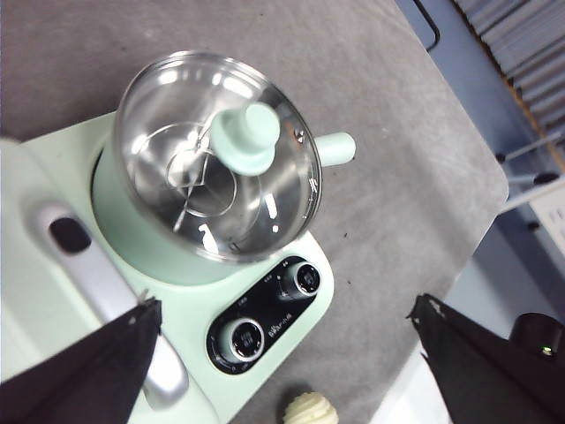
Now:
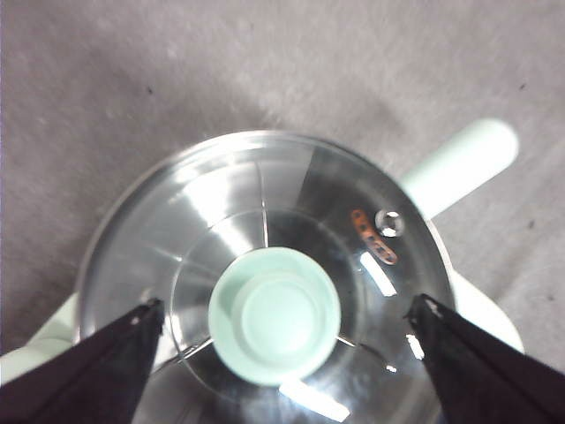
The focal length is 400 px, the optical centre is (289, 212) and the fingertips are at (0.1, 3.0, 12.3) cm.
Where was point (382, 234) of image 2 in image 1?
[297, 138]
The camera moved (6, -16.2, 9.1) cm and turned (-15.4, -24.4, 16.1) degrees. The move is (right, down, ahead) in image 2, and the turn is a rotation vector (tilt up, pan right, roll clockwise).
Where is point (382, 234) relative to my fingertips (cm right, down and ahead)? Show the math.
Match in image 1: (297, 138)
Lens distortion: small
Corrected for the turn = (297, 138) rotated by (15.4, 24.4, -16.1) degrees = (445, -23)
Disparity in y = -23 − 234 = -257 px
Pixels from centre = -23 − 212 = -235 px
Depth = (focal length × move down − pixels from centre × move ahead) / disparity = (400 × (-16.2) − (-235) × 9.1) / (-257) = (-6480 − (-2138.5)) / (-257) = -4341.5 / (-257) = 16.9 cm
Right of the camera = (x − centre x) × depth / focal length = (382 − 289) × 16.9 / 400 = 3.9 cm
Down from the camera = (y − centre y) × depth / focal length = (234 − 212) × 16.9 / 400 = 0.9 cm
From the fingertips = (right, down, depth) − fingertips = (3.9, 0.9, 16.9) − (0.1, 3.0, 12.3) = (3.8, -2.1, 4.6) cm
Between the fingers? no
